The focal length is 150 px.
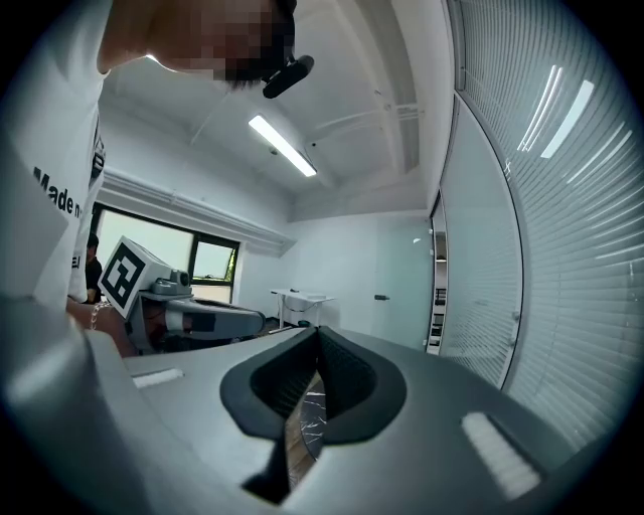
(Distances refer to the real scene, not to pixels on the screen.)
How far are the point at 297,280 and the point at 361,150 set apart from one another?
111.92 inches

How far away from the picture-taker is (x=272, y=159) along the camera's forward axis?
2533 millimetres

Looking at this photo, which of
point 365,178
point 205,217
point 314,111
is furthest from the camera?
point 365,178

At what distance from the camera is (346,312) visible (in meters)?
2.579

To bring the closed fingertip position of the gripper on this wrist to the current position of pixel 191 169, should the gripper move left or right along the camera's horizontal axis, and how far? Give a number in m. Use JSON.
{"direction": "left", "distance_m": 2.007}

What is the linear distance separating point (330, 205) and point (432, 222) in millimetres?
1988

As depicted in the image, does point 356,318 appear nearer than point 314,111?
No

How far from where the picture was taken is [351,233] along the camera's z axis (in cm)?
277.9

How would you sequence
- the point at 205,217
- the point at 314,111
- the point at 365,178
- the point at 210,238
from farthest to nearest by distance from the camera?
the point at 365,178, the point at 210,238, the point at 205,217, the point at 314,111

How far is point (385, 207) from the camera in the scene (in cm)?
258.8

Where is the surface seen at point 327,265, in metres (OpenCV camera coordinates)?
(0.155, 0.241, 2.937)

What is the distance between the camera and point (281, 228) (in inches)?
140.41

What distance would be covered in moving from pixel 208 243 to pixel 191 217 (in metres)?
0.663

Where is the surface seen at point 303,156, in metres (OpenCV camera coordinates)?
(-0.215, -1.289, 1.849)

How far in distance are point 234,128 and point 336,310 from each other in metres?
3.512

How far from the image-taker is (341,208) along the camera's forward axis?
3.058m

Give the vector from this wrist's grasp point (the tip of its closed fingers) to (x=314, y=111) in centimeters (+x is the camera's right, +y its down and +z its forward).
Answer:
(-6.0, -196.9, 152.8)

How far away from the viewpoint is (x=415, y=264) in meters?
2.109

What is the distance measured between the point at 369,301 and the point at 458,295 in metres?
1.550

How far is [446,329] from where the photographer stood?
3.529 ft

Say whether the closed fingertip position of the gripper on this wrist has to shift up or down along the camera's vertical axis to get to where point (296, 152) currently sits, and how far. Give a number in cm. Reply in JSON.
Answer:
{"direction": "up", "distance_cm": 133.3}

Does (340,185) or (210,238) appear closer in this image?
(210,238)

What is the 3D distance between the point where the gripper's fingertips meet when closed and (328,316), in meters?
2.904

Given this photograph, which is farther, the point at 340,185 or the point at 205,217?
the point at 340,185

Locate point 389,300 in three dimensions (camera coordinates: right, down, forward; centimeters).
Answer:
(109.9, 74.5, 220.8)

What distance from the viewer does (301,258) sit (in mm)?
3322

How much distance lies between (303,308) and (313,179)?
110.42 inches
